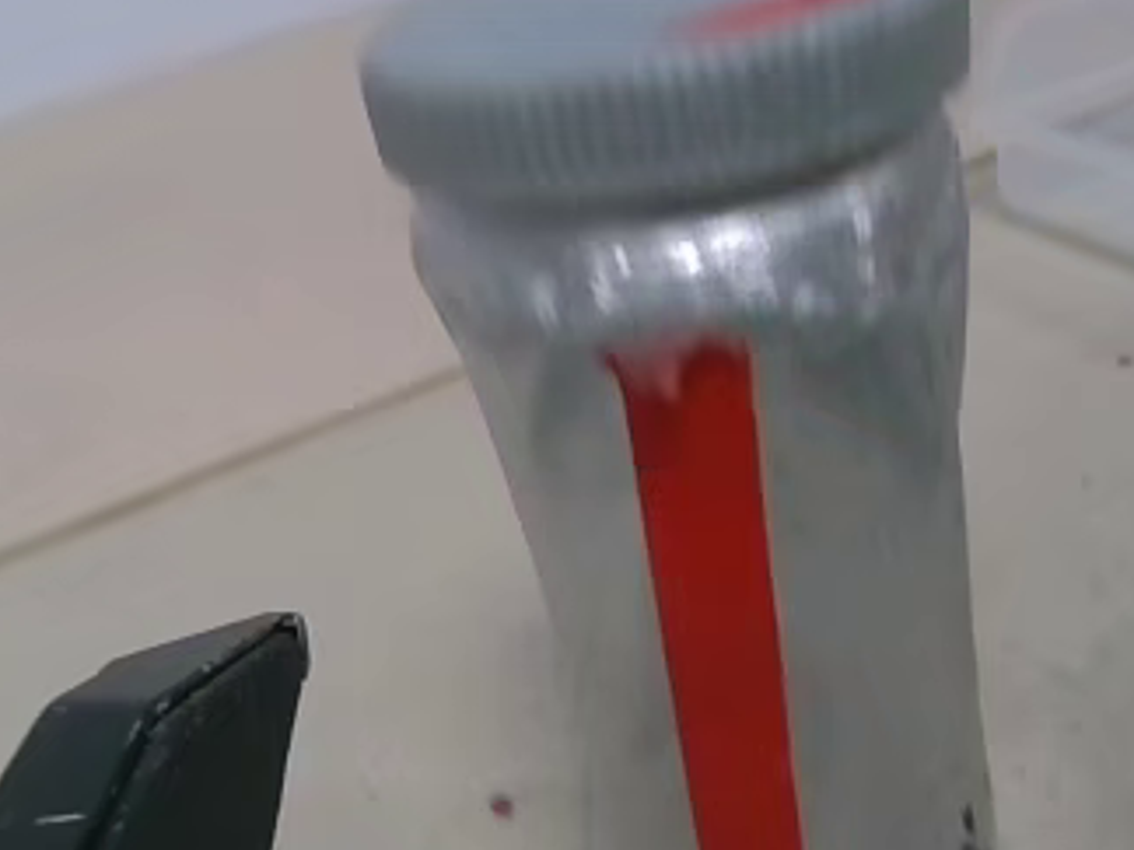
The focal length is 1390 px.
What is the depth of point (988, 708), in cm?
19.3
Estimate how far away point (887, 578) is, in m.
0.123
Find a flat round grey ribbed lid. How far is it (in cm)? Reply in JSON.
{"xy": [670, 57], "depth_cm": 9.6}
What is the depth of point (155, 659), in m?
0.088
